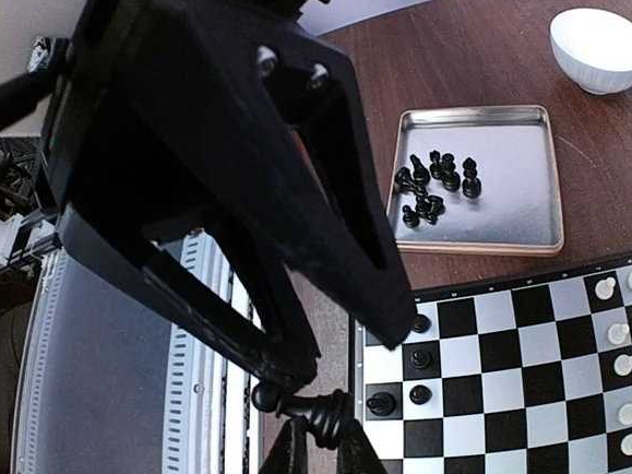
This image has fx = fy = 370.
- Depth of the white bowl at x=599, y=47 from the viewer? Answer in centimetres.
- Around 30.8 centimetres.
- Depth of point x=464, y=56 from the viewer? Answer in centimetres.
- Around 42.3 centimetres.
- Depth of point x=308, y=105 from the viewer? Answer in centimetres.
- Around 9.1 centimetres.
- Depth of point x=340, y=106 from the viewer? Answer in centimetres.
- Around 9.2 centimetres.
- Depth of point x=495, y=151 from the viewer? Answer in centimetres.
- Around 34.7 centimetres.
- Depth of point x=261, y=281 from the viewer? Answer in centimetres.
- Around 10.8 centimetres.
